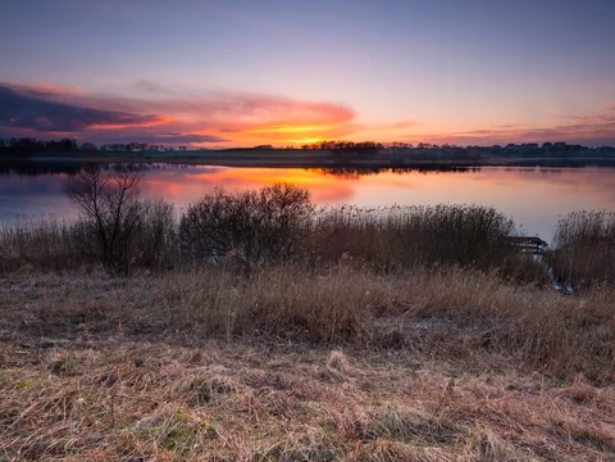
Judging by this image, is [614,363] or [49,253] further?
[49,253]

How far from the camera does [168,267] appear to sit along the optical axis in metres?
13.6

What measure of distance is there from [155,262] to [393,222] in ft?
29.3

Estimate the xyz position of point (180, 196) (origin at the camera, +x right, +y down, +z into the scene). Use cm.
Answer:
(-1158, -311, 3889)

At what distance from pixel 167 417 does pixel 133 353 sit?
6.53ft

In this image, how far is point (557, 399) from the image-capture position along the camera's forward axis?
402 centimetres

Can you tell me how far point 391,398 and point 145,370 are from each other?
2.48 m

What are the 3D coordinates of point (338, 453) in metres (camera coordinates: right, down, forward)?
(0.22, 1.56, 2.90)

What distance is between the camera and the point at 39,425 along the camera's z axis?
10.8 ft

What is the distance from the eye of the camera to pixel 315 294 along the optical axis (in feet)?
22.9

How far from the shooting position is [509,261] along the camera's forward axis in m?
13.9

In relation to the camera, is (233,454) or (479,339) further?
(479,339)

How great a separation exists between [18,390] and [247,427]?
210 centimetres

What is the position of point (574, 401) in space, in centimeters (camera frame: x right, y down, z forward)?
(277, 176, 412)

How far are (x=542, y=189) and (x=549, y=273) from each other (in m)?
36.8

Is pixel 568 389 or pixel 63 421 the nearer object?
pixel 63 421

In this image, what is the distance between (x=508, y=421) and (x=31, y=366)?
4657 millimetres

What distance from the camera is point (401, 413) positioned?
333 cm

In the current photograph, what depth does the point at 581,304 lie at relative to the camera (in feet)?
24.1

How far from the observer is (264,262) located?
12.1 metres

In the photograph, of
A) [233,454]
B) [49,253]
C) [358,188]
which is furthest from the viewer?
[358,188]

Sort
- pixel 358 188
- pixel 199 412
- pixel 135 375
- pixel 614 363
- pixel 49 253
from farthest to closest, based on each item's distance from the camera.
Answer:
pixel 358 188
pixel 49 253
pixel 614 363
pixel 135 375
pixel 199 412

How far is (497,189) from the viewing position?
46.1 metres
